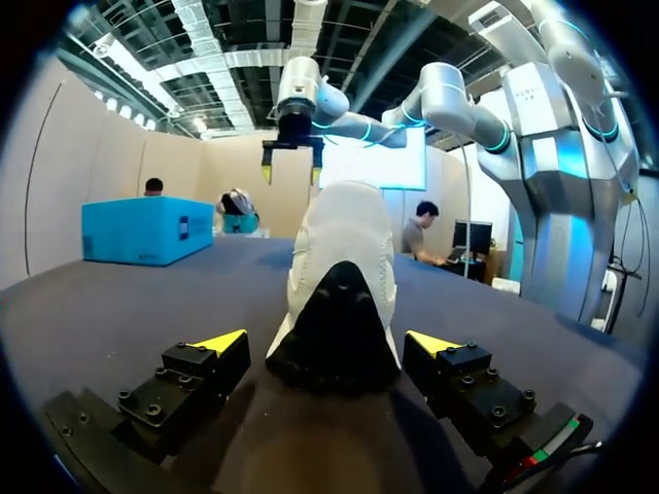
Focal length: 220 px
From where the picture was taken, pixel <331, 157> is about 204.0 cm away.
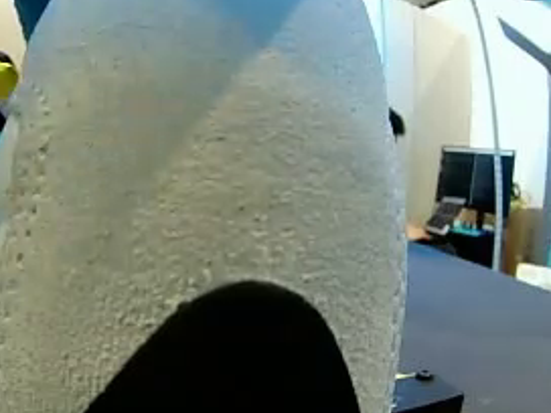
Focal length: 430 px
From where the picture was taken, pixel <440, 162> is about 265.3 cm away.
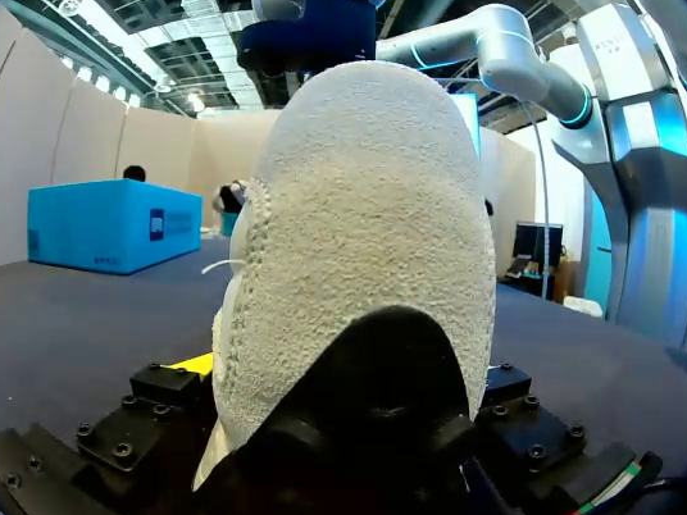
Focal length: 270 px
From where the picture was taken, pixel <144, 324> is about 17.5 cm away.
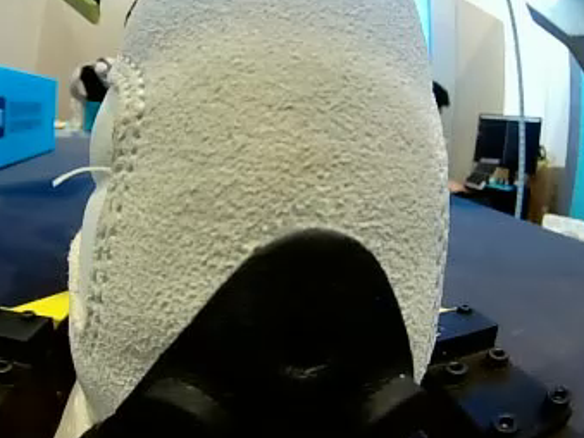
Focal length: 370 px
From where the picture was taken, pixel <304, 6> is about 6.0 cm away.
